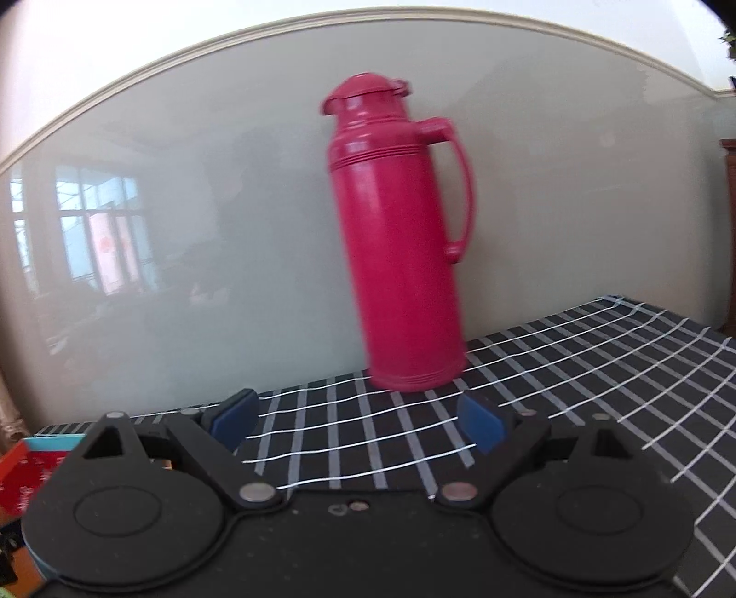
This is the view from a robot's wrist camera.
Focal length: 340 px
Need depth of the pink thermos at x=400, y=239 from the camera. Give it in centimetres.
36.1 cm
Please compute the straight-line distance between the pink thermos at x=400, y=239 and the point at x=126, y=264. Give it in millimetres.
410 mm
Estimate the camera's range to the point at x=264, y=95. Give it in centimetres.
40.3 cm
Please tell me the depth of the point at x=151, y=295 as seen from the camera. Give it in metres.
0.450 m
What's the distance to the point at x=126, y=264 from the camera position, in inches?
17.1 in
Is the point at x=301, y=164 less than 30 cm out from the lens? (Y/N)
N
